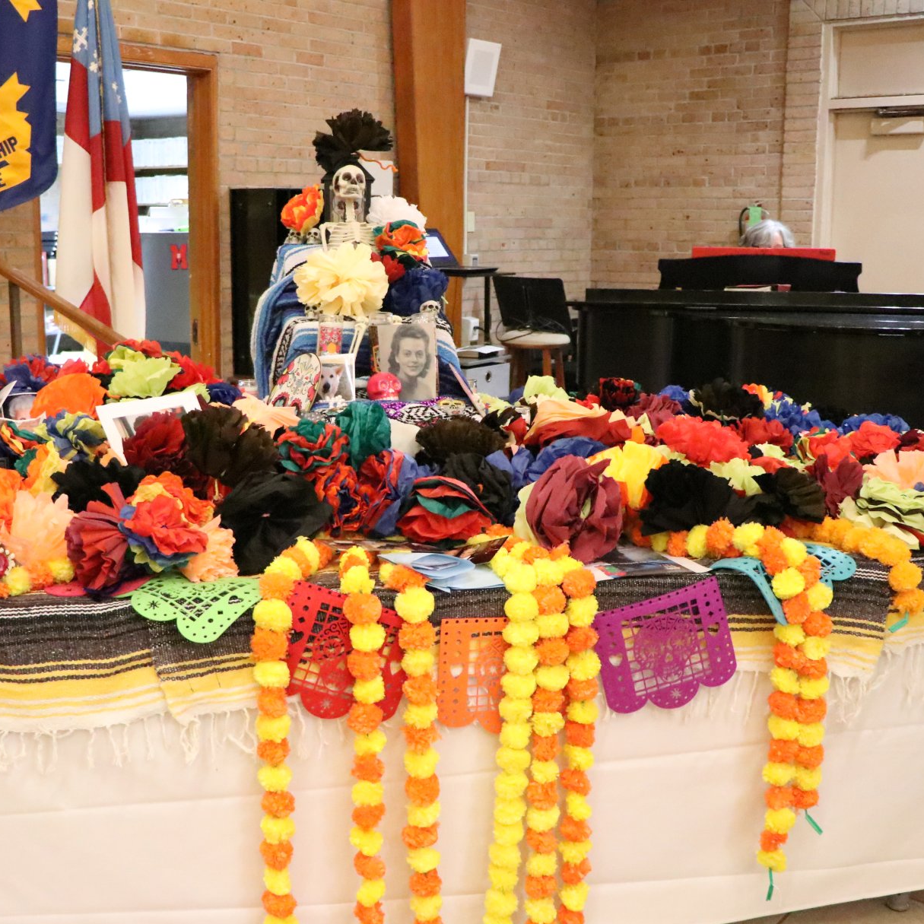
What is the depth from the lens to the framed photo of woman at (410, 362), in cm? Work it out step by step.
Edge pixels: (414, 315), (413, 401)
True size across the view ≈ 23.7 cm
Apparent size = √((414 − 413)² + (401 − 315)²) = 86 px
Focal length ≈ 1190 px
Distance = focal length × true size ÷ apparent size = 1190 × 23.7 ÷ 86 = 327.9 cm
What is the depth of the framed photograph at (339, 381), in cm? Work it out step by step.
Edge pixels: (336, 353), (336, 402)
True size across the view ≈ 13.2 cm
Apparent size = 402 − 353 = 49 px
Distance = focal length × true size ÷ apparent size = 1190 × 13.2 ÷ 49 = 320.6 cm
